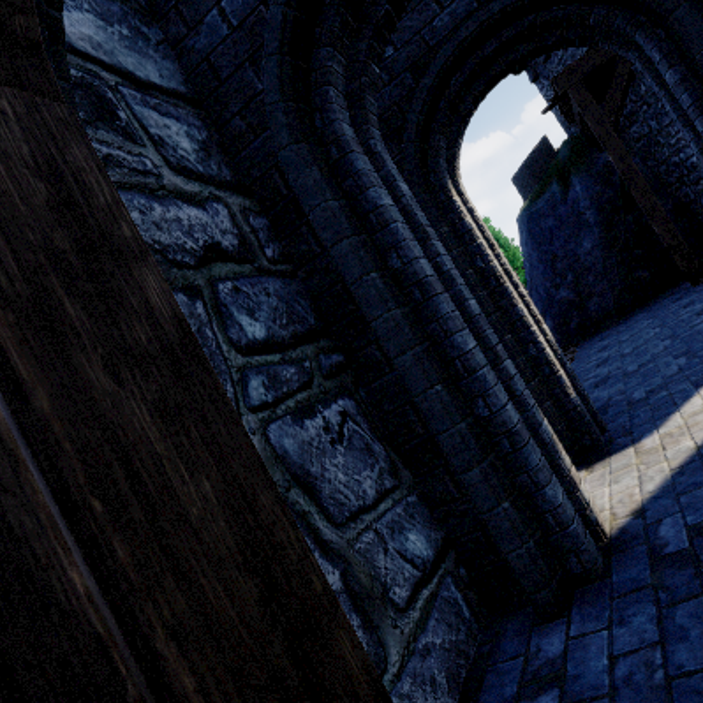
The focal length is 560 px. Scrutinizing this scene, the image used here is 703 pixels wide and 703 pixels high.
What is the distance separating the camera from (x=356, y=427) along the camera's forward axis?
2.73 meters

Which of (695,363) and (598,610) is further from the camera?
(695,363)

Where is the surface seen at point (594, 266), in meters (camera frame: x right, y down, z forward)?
(5.56, -1.93, 12.40)

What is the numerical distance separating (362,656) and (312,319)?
80.2 inches

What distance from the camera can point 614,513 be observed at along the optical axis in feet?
10.1

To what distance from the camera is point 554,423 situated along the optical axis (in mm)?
4250

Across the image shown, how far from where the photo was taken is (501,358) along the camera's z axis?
2.96m

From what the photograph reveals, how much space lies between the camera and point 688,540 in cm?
240

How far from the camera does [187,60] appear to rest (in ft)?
10.3

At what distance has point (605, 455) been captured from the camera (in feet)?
13.5

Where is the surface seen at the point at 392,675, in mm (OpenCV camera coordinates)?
(153, 1162, 2060)

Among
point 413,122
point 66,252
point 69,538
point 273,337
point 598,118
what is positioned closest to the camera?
point 69,538

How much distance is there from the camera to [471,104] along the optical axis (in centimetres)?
472

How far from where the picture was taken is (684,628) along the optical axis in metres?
1.91

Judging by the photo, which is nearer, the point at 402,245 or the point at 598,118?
the point at 402,245

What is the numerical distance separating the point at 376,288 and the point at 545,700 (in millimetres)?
1737

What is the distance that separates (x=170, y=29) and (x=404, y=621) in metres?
3.25

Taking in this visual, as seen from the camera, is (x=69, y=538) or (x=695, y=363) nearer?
(x=69, y=538)

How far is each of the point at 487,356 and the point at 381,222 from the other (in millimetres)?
903

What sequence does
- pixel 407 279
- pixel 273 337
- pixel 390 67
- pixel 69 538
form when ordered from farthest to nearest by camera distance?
pixel 390 67, pixel 407 279, pixel 273 337, pixel 69 538

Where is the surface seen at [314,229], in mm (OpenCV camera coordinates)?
(-185, -642, 2963)

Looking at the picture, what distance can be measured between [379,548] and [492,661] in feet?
2.27

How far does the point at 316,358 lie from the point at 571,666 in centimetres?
165
